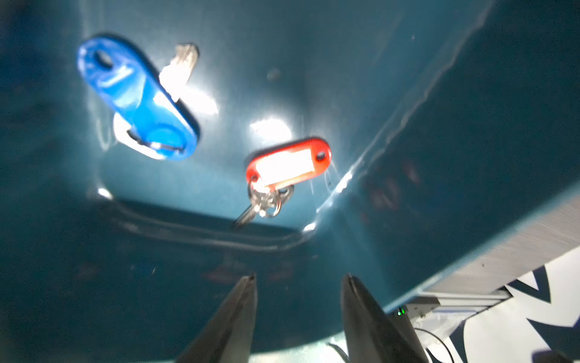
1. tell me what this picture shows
it's a close view down into a dark, shiny bin with two tagged keys lying at the bottom and a gripper's fingers reaching in from the lower edge.
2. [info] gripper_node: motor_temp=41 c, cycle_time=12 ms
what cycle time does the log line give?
the log gives a cycle time of 12 ms.
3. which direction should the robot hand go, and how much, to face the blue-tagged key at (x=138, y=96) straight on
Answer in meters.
left by 0.061 m; up by 0.078 m
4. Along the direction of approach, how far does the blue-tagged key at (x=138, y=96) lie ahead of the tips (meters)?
about 0.021 m
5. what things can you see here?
there's a key with a red tag, a key with a blue tag, a dark teal bin holding them, and two dark gripper fingers.
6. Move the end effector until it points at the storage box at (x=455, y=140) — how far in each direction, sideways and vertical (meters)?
right by 0.069 m; up by 0.061 m
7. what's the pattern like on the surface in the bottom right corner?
it's white with bold black shapes on it.
